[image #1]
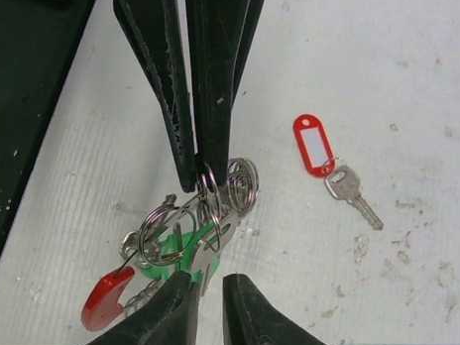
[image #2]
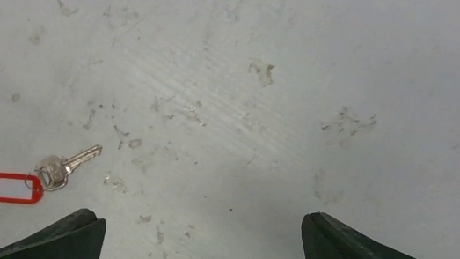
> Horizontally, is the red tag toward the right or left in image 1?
right
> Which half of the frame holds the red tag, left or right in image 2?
left
